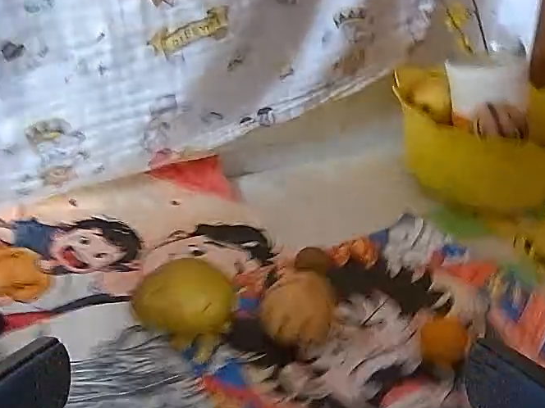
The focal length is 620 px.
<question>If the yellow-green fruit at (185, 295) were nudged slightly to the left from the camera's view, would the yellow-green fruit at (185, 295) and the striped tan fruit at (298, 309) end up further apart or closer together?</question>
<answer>Further apart</answer>
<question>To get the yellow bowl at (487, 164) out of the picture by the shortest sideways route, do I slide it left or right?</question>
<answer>Right</answer>
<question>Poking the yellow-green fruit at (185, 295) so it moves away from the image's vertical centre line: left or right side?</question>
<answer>Right</answer>
